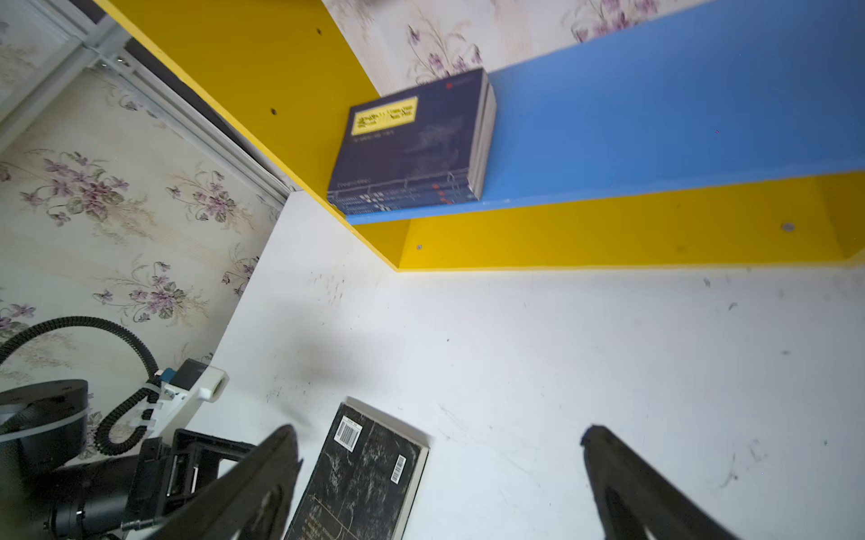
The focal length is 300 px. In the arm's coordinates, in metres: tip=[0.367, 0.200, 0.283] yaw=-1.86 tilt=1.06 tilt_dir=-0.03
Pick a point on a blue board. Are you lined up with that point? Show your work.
Blue board: at (655, 117)
Going straight down, the gripper lands at: (552, 453)
Gap right in the image ≈ 0.151 m
Gap up in the image ≈ 0.234 m
Image right, in the arm's axes = (cos(yaw), sin(yaw)) = (cos(-1.86), sin(-1.86)) = (-0.285, -0.958)
Image up, in the arm's axes = (-sin(yaw), cos(yaw)) = (0.958, -0.285)
Move = gap right * image right + gap up * image up = 0.151 * (-0.285, -0.958) + 0.234 * (0.958, -0.285) = (0.181, -0.211) m
New position = tip + move = (0.367, 0.200) + (0.181, -0.211) = (0.548, -0.011) m
Distance to move = sqrt(0.181^2 + (-0.211)^2) = 0.278 m
Lined up (within 0.02 m)? 0.278 >= 0.02, so no
